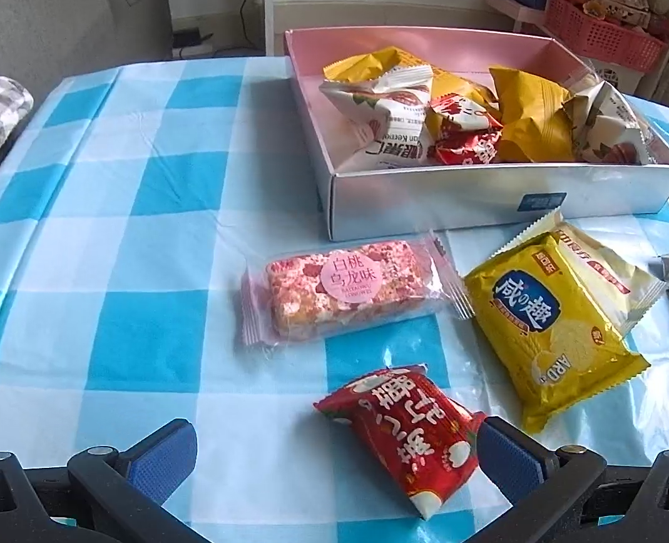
How far is the counter seen at (x=100, y=279) beyond the red snack packet seen at (x=410, y=439) as seen from the camera? Tell me briefly.
Answer:
Looks like 0.068 meters.
Give me the range from the camera to the point at (x=490, y=290). Tell me briefly.
Answer:
That's 0.216 meters.
What depth would a depth sensor at the camera report for the point at (x=483, y=12)? Tell me briefly.
Answer:
1.208 meters, roughly.
Of the two, the point at (x=42, y=17) and the point at (x=198, y=249), which one is farther back? Tell me briefly.
Answer:
the point at (x=42, y=17)
What's the straight distance from the counter seen at (x=100, y=279) over to the point at (x=109, y=250)? Tell me briefly.
Answer:
Estimated: 0.021 meters.
Check whether the distance from the camera to the point at (x=123, y=288) exceeds 0.1 meters. (Y/N)
Answer:
Y
Tell me the distance between the camera and the point at (x=454, y=196). Tell me briefly.
Answer:
Around 0.244 meters.
Say whether the point at (x=109, y=250) is located less than 0.1 meters from the camera that shot this. (Y/N)
Answer:
N
